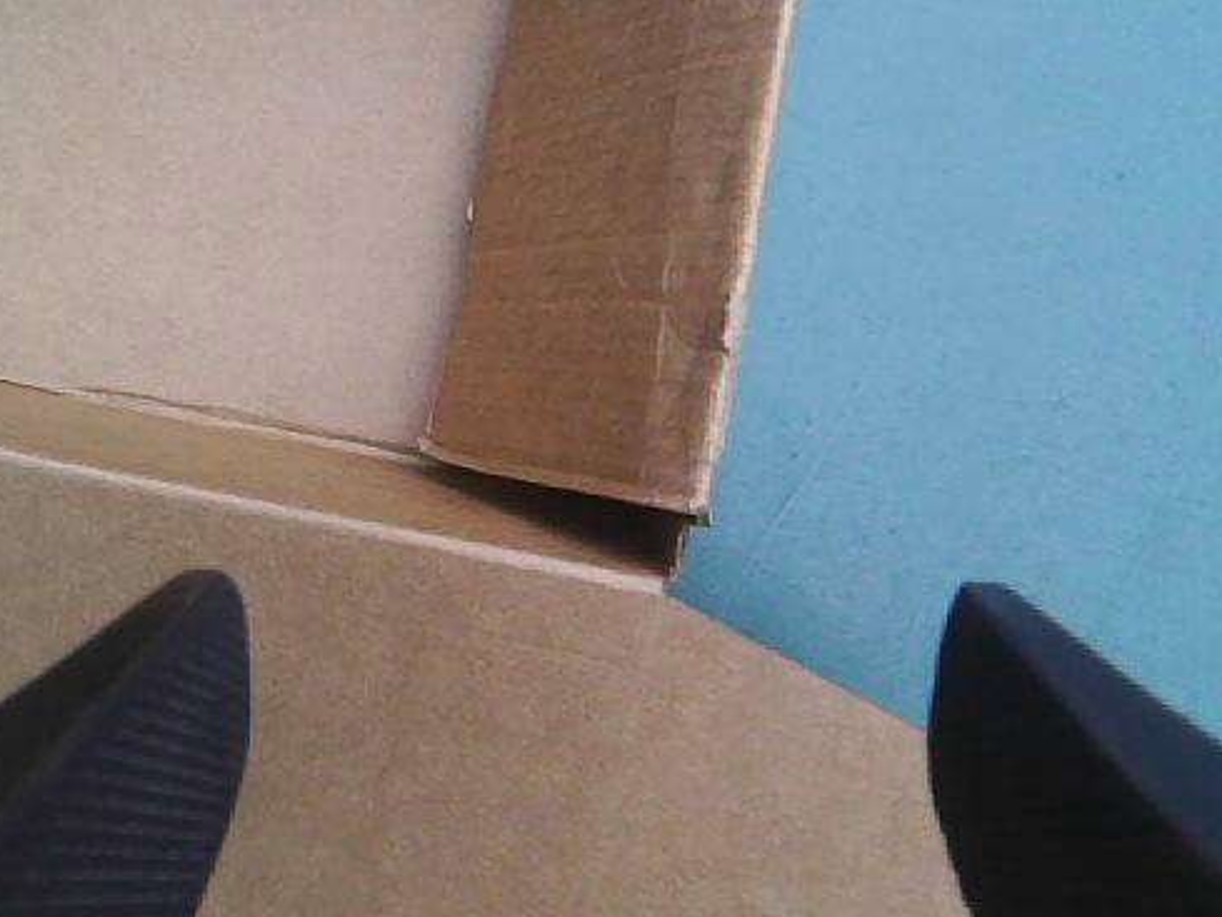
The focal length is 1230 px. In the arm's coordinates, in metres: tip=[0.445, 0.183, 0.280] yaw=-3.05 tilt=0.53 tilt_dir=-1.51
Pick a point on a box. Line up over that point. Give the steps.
Box: at (146, 71)
Spot straight below the gripper: (564, 596)
Error right in the picture ≈ -0.111 m
Error up in the picture ≈ 0.133 m
Picture right, in the arm's axes = (cos(yaw), sin(yaw)) = (cos(-3.05), sin(-3.05)) = (-0.996, -0.091)
Picture up, in the arm's axes = (-sin(yaw), cos(yaw)) = (0.091, -0.996)
Move = error right × picture right + error up × picture up = -0.111 × (-0.996, -0.091) + 0.133 × (0.091, -0.996) = (0.123, -0.122) m
Target = tip + move = (0.445, 0.183) + (0.123, -0.122) = (0.568, 0.061) m
Length of the move = √(0.123² + (-0.122)²) = 0.173 m
Lined up to begin with (within 0.02 m)? 0.173 ≥ 0.02, so no
